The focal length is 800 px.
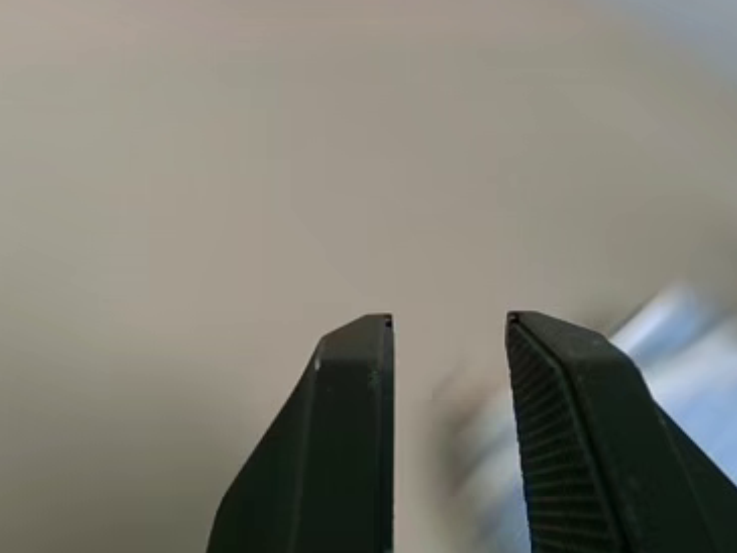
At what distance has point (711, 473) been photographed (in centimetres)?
6.8

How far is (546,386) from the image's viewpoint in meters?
0.080

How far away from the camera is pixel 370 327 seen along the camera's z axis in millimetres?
89

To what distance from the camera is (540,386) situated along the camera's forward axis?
0.270 ft

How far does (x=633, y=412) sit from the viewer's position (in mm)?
72

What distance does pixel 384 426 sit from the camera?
0.233 feet

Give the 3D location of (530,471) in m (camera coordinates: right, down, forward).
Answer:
(0.017, 0.021, 0.086)

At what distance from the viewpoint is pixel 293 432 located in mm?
72

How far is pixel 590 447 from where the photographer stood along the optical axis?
0.068 m

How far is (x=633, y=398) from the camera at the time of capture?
73mm
